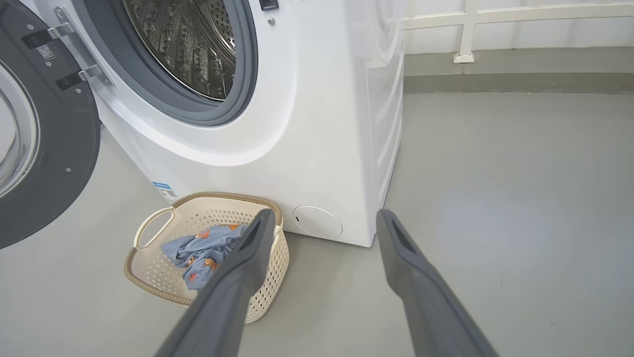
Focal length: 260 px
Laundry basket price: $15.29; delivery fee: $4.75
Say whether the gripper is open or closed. The gripper is open.
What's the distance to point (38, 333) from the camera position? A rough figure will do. That's 21 inches.
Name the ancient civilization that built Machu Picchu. The Inca civilization built Machu Picchu.
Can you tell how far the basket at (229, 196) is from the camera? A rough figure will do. 22 inches.
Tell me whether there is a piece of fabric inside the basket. Yes, there is a piece of fabric in the basket.
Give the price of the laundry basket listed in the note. $15.29
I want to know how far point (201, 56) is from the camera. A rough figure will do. 20 inches.
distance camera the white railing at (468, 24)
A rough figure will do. 36 inches from the camera.
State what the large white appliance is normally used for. It is normally used for washing clothes.
